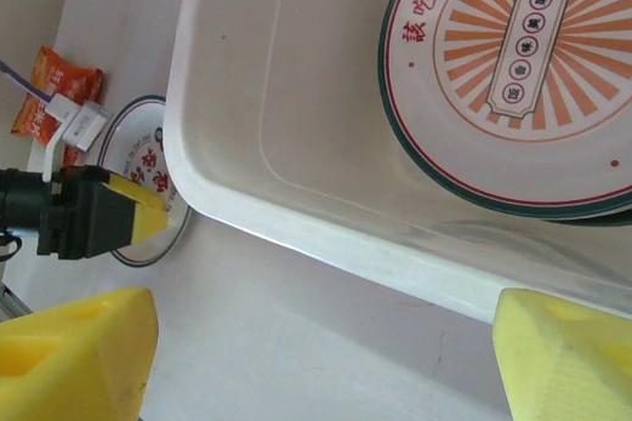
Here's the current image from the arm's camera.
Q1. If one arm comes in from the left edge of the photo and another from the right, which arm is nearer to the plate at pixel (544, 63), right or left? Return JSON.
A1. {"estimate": "right"}

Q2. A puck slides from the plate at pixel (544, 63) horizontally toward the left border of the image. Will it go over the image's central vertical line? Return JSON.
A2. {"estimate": "yes"}

